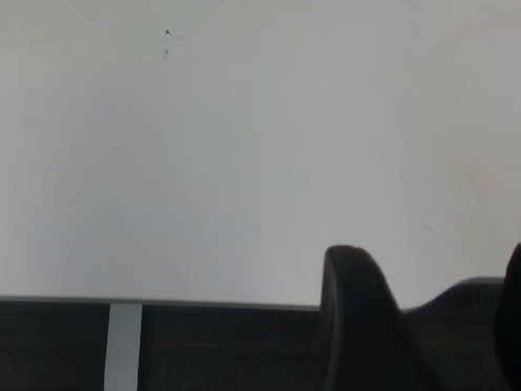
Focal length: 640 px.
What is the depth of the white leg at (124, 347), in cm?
122.0
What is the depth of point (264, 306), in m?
0.470
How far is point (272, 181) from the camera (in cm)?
50.9
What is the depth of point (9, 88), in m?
0.550
